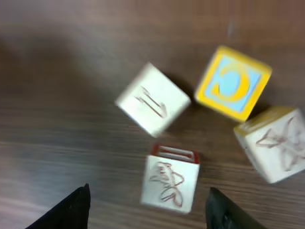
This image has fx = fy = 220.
Operator: Estimate depth: the red-edged cube at 169,179.
Robot: 124 millimeters
Operator: Find the true width of the circle at 232,83.
Robot: 30 millimeters
Operator: I'd like the distance from the camera to the circle at 232,83.
Robot: 112 millimeters
